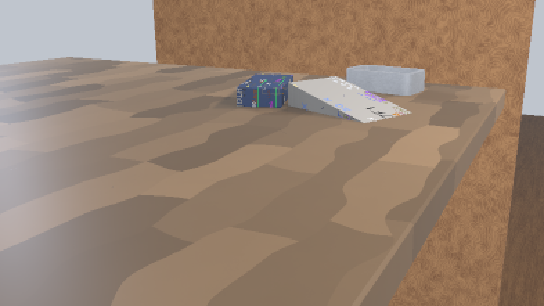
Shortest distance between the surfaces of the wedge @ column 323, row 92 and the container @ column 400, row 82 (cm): 6.7 centimetres
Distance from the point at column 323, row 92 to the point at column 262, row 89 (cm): 7.1 centimetres
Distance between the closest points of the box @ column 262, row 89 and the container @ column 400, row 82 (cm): 8.0 centimetres
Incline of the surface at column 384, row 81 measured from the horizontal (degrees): 89 degrees
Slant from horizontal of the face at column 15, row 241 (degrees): 0 degrees
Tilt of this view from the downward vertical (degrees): 74 degrees
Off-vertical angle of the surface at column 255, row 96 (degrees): 1 degree
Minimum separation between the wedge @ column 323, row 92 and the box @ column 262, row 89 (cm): 0.6 centimetres
